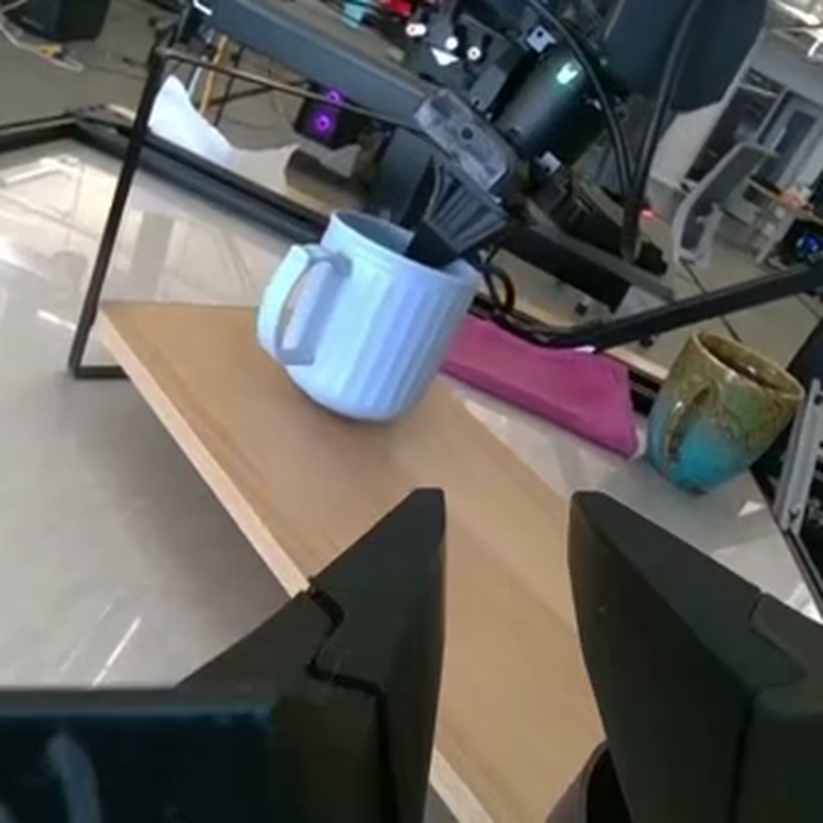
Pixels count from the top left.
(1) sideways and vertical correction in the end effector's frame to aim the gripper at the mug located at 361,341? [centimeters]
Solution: left: 4.8, then down: 6.0
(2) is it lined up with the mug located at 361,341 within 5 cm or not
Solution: No
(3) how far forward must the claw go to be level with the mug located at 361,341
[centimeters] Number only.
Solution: 28.1
